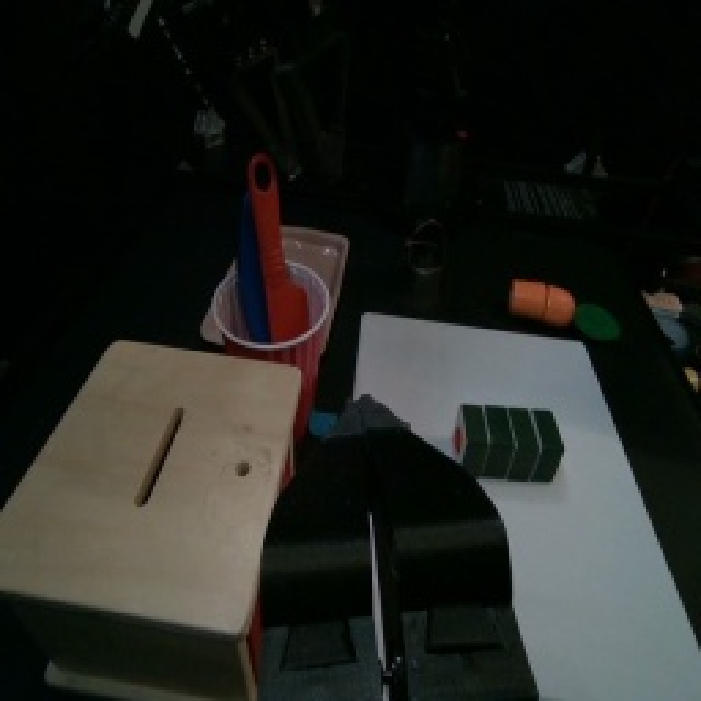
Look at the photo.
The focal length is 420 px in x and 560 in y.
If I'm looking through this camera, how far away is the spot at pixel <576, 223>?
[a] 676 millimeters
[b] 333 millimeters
a
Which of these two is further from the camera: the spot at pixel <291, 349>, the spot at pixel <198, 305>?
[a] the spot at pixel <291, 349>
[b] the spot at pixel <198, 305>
b
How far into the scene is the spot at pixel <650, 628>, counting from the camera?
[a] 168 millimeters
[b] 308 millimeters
b
